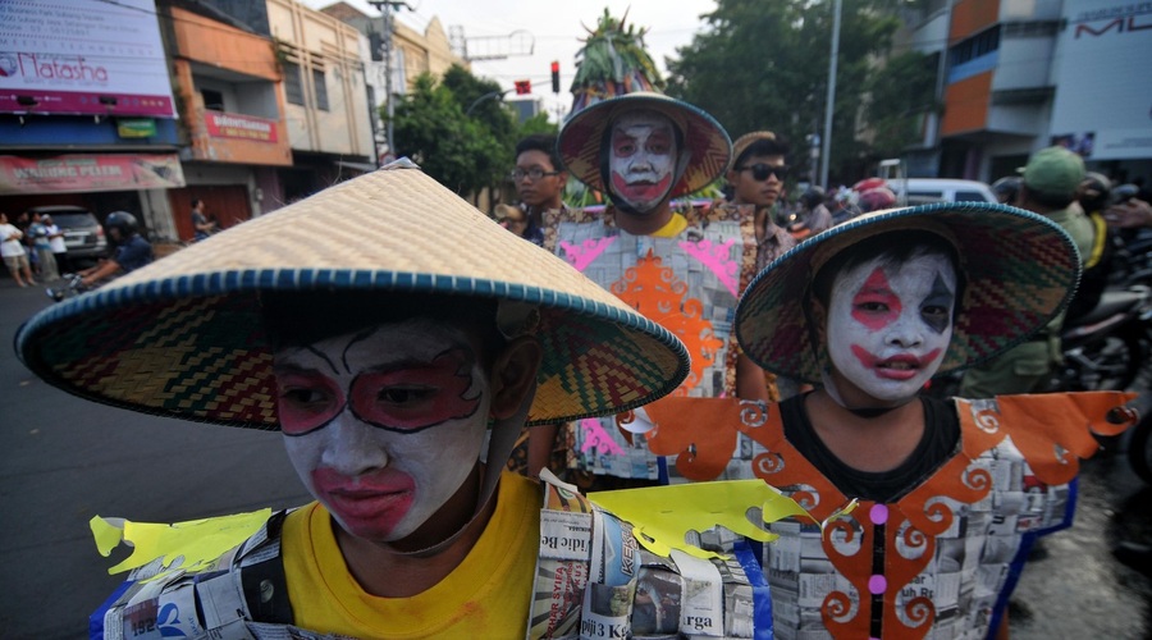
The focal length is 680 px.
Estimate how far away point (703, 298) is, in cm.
107.3
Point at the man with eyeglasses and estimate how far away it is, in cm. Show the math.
Position in the image: (760, 190)
Endpoints: (753, 132), (771, 261)
Apparent size = √((771 − 753)² + (261 − 132)²) = 130 px
True size ≈ 34.5 cm
Depth = focal length × true size ÷ apparent size = 680 × 34.5 ÷ 130 = 180.5 cm
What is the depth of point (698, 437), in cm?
78.1
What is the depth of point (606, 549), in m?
0.594
